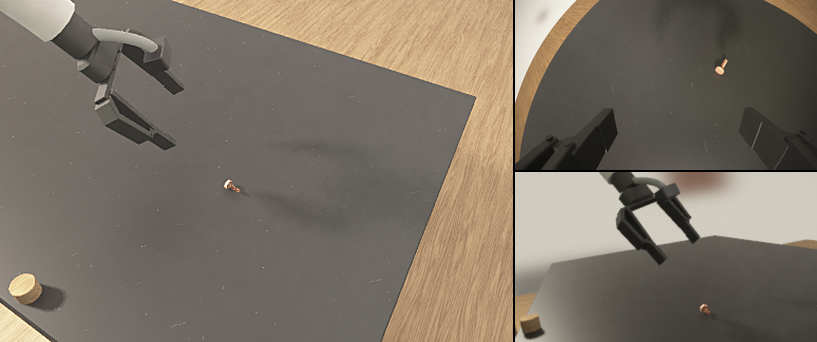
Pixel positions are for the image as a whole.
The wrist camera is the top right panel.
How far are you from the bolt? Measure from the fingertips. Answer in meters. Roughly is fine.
0.13 metres
